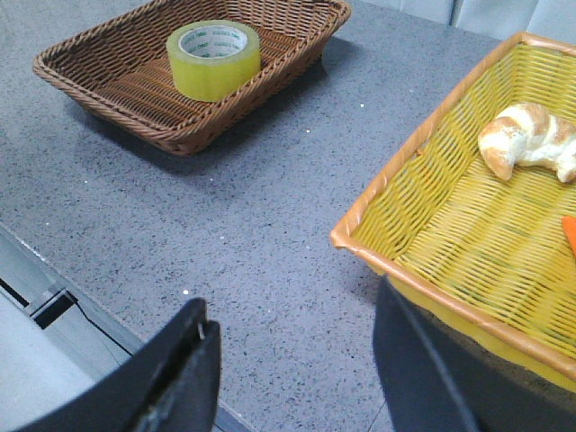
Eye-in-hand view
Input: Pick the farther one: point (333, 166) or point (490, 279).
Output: point (333, 166)
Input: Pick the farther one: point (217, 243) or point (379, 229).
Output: point (217, 243)
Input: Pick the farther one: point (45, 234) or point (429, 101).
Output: point (429, 101)
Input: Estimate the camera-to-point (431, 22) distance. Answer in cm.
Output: 69.5 cm
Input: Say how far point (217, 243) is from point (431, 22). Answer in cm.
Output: 51.9 cm
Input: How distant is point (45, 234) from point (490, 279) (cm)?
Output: 39.4 cm
